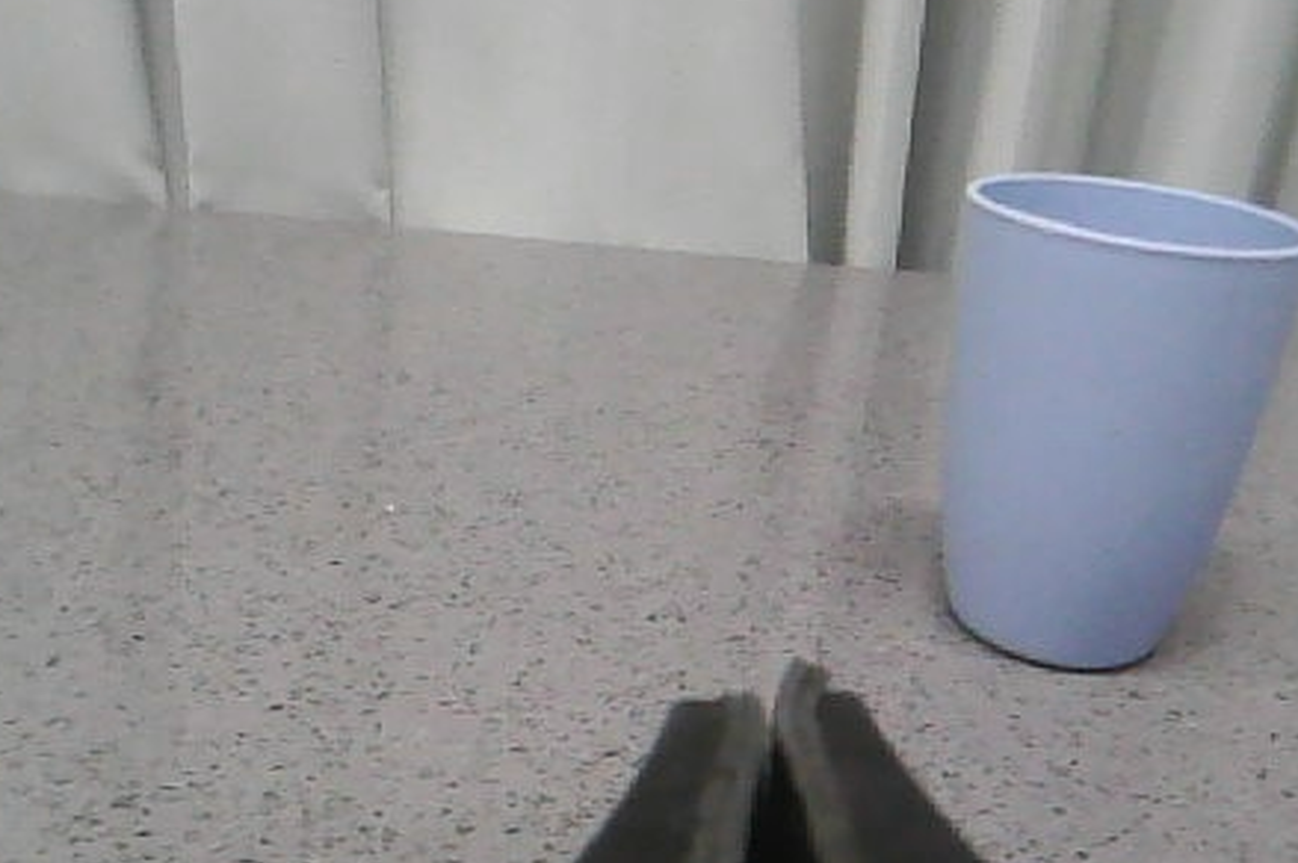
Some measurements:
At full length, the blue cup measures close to 12 cm.
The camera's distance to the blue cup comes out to 30 cm.
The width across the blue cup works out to 7 cm.
